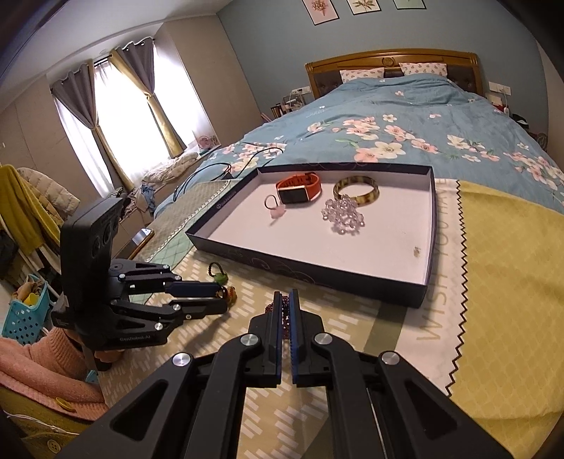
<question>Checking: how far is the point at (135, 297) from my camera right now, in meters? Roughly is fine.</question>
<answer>around 0.27 meters</answer>
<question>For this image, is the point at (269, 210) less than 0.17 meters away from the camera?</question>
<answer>no</answer>
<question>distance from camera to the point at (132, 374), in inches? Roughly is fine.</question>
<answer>around 7 inches</answer>
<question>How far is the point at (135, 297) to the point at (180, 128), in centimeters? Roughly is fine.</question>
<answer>around 267 centimeters</answer>
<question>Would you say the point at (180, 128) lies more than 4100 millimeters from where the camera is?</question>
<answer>no</answer>
